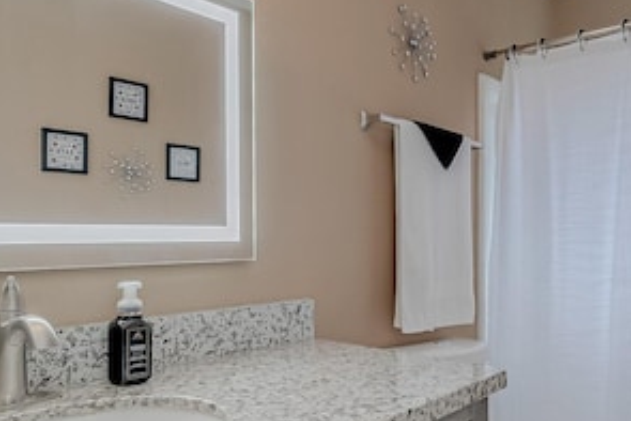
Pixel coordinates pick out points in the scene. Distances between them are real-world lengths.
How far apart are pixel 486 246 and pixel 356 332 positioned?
857 millimetres

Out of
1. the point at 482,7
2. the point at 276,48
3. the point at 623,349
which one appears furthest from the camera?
the point at 482,7

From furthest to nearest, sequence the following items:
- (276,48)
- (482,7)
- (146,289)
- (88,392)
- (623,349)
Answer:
(482,7), (623,349), (276,48), (146,289), (88,392)

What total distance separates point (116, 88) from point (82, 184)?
211 millimetres

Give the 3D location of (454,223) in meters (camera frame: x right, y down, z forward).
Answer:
(0.50, 0.05, 1.97)

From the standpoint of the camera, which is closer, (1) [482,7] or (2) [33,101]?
(2) [33,101]

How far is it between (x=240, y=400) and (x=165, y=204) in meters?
0.51

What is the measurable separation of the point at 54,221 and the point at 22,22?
355 mm

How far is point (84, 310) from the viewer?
1.11m

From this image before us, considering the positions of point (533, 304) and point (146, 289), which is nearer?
point (146, 289)

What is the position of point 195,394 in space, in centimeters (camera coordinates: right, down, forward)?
(-20, 31, 96)

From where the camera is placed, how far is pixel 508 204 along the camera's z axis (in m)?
2.17

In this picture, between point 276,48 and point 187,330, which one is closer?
point 187,330

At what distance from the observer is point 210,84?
1353mm

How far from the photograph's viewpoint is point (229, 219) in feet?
4.45

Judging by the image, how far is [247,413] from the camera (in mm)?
842

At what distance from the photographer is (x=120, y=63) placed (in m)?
1.21

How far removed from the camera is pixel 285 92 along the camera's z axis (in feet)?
4.96

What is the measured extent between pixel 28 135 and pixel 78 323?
0.35 m

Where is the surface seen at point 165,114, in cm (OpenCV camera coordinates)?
(-31, -20, 127)

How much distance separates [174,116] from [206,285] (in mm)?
378

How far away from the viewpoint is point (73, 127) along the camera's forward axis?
3.70 feet

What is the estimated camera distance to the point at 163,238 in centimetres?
124
